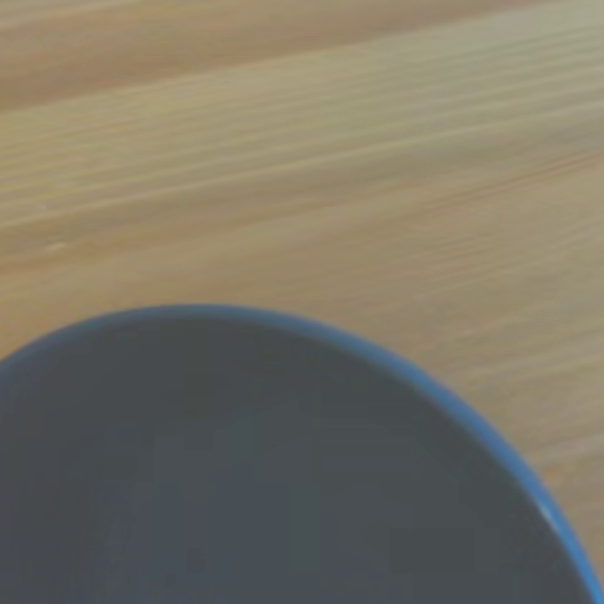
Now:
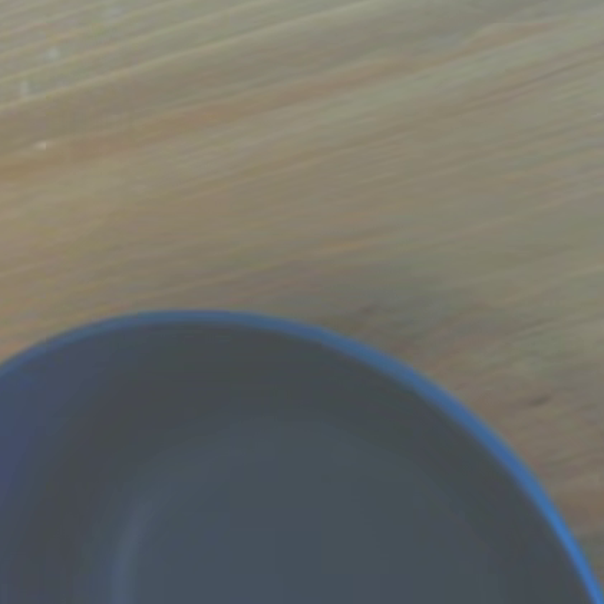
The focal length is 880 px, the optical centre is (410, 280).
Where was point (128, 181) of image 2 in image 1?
[121, 274]
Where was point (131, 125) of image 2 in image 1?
[126, 235]
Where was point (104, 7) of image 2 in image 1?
[110, 154]
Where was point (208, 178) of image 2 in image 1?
[184, 272]
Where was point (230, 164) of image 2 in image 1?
[201, 262]
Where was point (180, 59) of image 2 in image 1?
[166, 191]
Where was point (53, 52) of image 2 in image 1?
[68, 183]
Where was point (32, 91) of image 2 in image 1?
[49, 209]
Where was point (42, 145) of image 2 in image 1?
[54, 248]
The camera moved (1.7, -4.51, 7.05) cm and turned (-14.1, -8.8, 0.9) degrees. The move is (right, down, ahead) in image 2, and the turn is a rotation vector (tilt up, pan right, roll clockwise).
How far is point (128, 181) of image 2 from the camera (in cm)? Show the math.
Same point in image 1: (121, 274)
Lens distortion: small
With the camera's turn undone = (121, 274) rotated by (14.1, 8.8, -0.9) degrees = (257, 60)
Parallax in x = 257 - 128 = 129 px
Pixels from centre = 257 - 410 = -153 px
Depth = (focal length × move right - pixels from centre × move ahead) / parallax = (880 × 1.7 - (-153) × 7.05) / 129 = (1496 - (-1078.65)) / 129 = 2574.65 / 129 = 20.0 cm
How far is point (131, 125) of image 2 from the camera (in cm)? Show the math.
Same point in image 1: (126, 235)
Lens distortion: small
With the camera's turn undone = (126, 235) rotated by (14.1, 8.8, -0.9) degrees = (259, 20)
Parallax in x = 259 - 131 = 128 px
Pixels from centre = 259 - 410 = -151 px
Depth = (focal length × move right - pixels from centre × move ahead) / parallax = (880 × 1.7 - (-151) × 7.05) / 128 = (1496 - (-1064.55)) / 128 = 2560.55 / 128 = 20.0 cm
